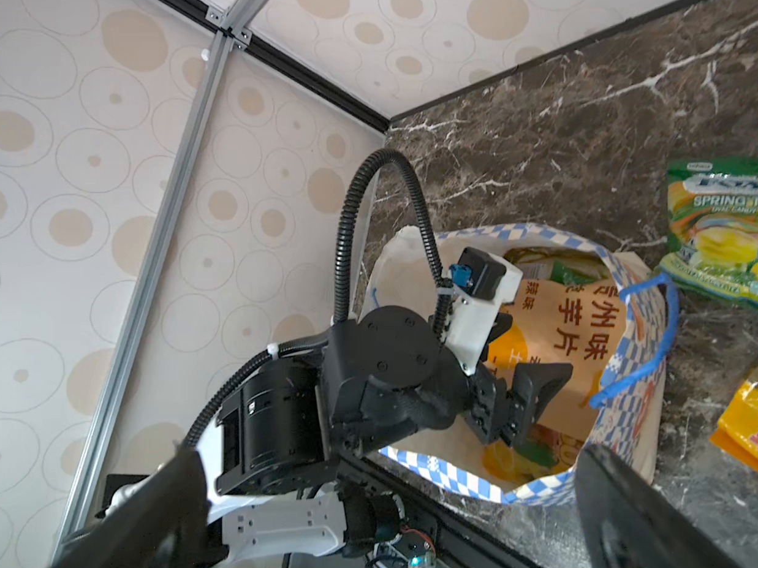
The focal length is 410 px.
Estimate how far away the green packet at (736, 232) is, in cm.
43.9
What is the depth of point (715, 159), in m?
0.470
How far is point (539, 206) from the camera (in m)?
0.654
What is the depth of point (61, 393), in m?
0.664
